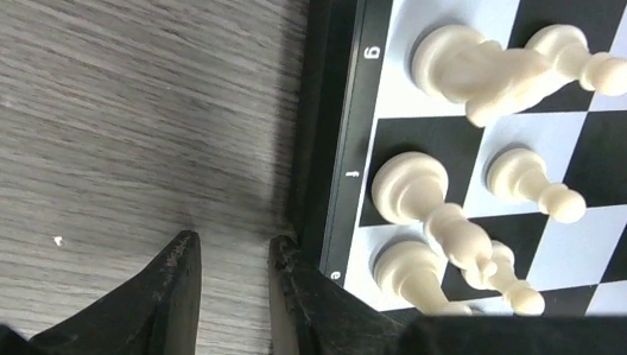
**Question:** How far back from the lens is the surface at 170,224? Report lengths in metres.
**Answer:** 0.142 m

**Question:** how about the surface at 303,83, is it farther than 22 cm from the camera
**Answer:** no

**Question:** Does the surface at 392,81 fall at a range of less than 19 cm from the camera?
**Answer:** yes

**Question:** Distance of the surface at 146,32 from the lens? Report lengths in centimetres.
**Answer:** 11.7 cm

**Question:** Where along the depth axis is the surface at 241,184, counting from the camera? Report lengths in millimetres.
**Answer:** 144 mm

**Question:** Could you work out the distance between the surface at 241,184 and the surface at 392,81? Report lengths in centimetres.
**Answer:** 5.0 cm

